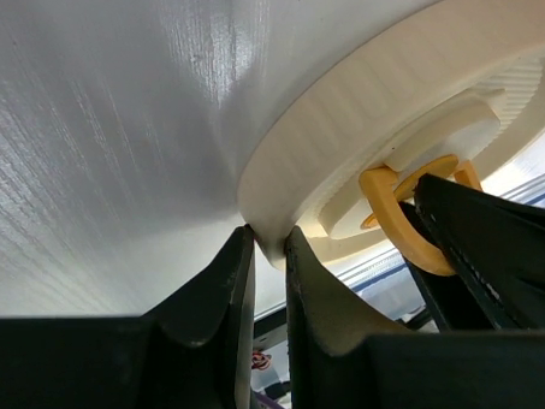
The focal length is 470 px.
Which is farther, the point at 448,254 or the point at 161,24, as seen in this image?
the point at 448,254

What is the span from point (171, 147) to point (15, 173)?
32 mm

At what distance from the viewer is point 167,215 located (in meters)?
0.13

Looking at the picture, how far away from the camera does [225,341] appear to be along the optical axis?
0.07 m

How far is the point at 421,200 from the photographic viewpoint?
142mm

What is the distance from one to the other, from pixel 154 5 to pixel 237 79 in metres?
0.03

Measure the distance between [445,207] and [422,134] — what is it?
26 millimetres

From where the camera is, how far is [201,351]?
0.04 m

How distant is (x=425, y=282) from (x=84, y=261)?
0.336 ft

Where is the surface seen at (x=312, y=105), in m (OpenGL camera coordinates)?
(0.009, 0.023, -0.106)

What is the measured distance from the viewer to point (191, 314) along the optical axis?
0.08 m

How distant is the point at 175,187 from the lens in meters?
0.12

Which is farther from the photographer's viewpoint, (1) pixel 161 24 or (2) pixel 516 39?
(2) pixel 516 39

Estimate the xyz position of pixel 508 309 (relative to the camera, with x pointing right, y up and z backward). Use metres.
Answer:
(0.062, -0.027, -0.125)

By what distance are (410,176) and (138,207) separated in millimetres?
81

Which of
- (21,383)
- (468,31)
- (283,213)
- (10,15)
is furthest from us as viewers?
(283,213)

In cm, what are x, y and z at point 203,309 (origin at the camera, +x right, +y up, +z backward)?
(-1.2, -1.8, -8.3)

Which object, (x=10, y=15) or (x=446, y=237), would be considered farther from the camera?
(x=446, y=237)

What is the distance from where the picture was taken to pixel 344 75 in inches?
4.03

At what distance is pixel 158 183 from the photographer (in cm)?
11.3

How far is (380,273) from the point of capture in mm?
384

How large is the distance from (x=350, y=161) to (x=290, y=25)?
0.04m

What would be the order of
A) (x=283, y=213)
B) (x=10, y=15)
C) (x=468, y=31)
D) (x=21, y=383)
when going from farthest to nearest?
(x=283, y=213), (x=468, y=31), (x=10, y=15), (x=21, y=383)
